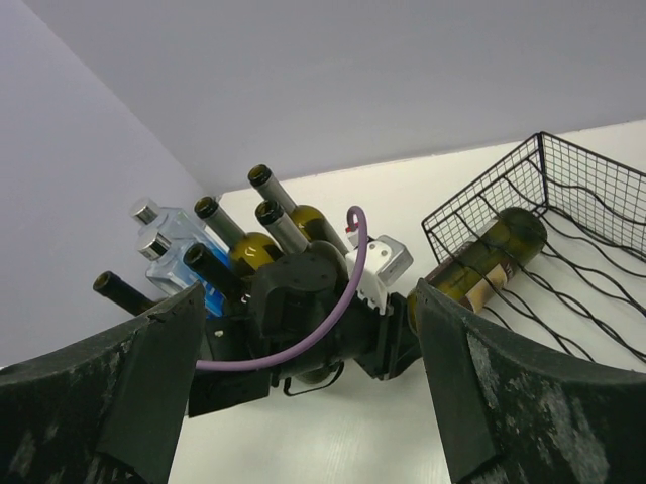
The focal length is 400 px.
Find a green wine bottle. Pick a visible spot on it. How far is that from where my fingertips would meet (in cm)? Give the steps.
Where the fingertips would meet: at (309, 296), depth ≈ 14.9 cm
Green wine bottle: at (510, 241), depth ≈ 49.9 cm
Ahead = object depth - fingertip depth = 49.9 - 14.9 = 35.0 cm
Right of the fingertips ≈ 23.9 cm
Down from the fingertips ≈ -2.3 cm
Total distance = sqrt(ahead^2 + right^2 + down^2) = sqrt(35.0^2 + 23.9^2 + (-2.3)^2) = 42.4 cm
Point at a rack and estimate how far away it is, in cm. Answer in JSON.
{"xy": [588, 197], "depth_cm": 58.1}
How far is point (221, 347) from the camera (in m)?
0.353
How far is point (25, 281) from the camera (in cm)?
71.4
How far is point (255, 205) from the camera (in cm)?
97.2
